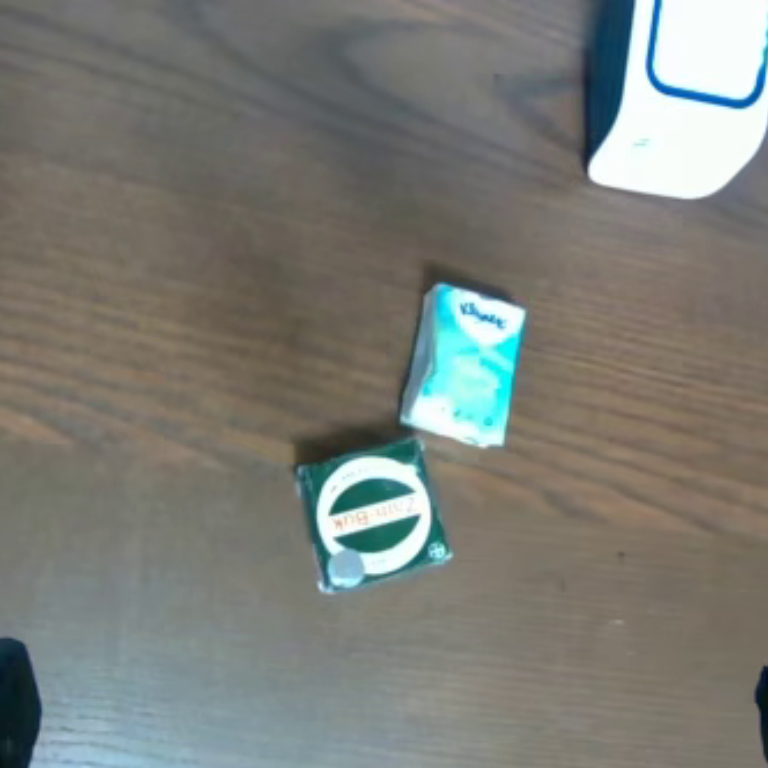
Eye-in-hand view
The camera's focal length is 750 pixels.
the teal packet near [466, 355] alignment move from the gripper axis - right: 4 cm / down: 7 cm
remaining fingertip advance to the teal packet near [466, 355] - 28 cm
